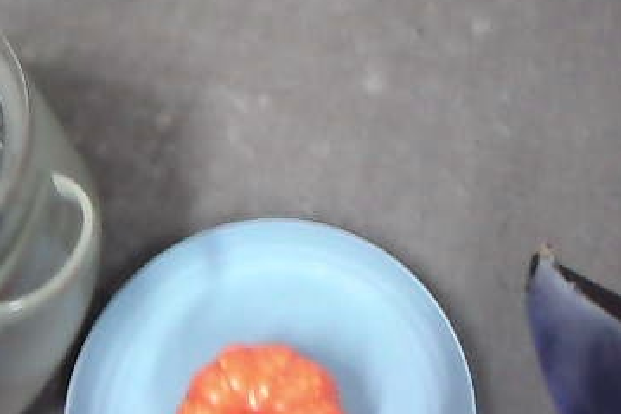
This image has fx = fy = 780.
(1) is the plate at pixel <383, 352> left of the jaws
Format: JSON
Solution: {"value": false}
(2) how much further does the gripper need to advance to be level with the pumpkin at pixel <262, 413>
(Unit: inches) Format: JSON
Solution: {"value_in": 6.3}
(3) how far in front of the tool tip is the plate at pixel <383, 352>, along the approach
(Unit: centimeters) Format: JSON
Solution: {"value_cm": 22.2}
